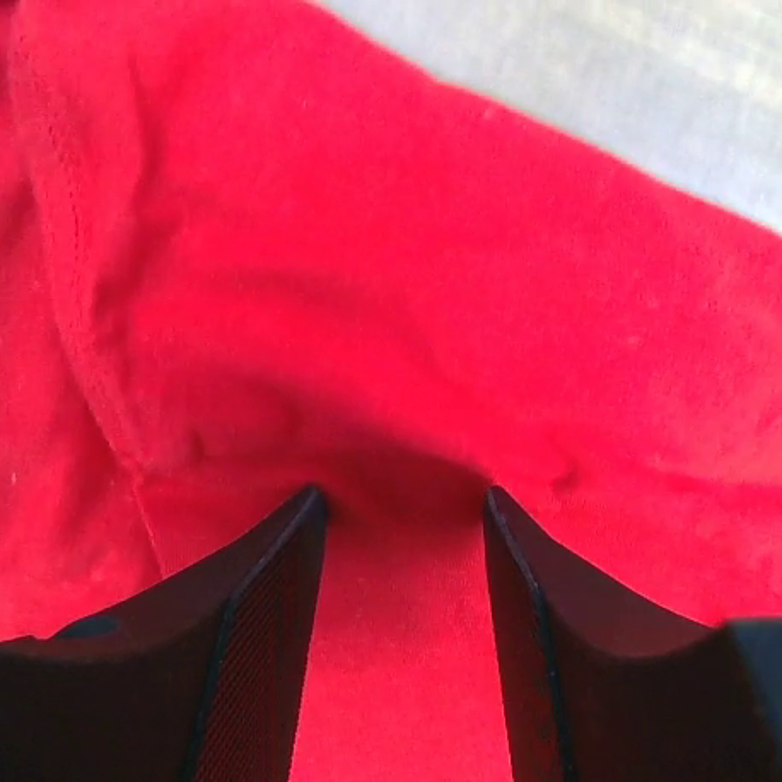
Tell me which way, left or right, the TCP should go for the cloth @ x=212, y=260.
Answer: left
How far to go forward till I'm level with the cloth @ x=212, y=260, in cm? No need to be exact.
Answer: 3 centimetres
